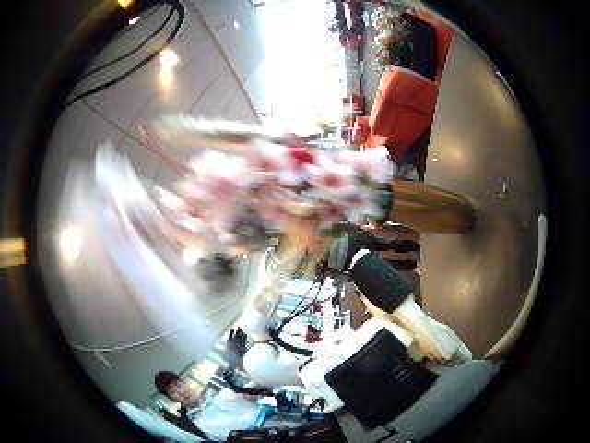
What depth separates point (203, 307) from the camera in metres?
1.876

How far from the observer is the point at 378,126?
3.753ft

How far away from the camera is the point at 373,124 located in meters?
1.163

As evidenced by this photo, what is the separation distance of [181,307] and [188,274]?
1.737ft

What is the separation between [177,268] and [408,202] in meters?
2.276

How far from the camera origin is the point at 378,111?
973 mm

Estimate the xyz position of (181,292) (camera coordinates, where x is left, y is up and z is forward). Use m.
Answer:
(1.559, -1.062, 1.502)

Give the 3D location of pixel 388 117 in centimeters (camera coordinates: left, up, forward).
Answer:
(-95.1, 98.7, 98.4)

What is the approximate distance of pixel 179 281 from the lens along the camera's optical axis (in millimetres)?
1496

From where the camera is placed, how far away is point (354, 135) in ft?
6.427

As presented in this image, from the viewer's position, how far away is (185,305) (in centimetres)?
152.1

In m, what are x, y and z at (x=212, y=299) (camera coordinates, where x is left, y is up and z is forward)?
(1.432, -1.503, 2.119)

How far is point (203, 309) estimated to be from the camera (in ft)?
6.134

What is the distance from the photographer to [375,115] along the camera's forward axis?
1070 mm
